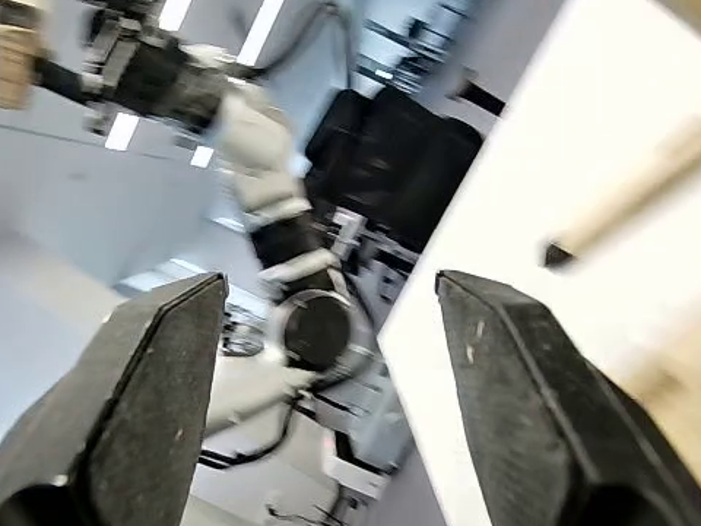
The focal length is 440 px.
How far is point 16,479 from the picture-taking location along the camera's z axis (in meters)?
0.073

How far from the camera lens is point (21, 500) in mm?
73

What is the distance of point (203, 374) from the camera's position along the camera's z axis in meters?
0.090

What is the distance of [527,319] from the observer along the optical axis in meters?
0.073

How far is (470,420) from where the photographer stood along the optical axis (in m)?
0.084

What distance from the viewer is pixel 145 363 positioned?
66 mm

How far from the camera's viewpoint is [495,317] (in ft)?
0.244

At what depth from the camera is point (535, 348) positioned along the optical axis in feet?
0.231

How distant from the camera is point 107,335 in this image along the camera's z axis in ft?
0.225
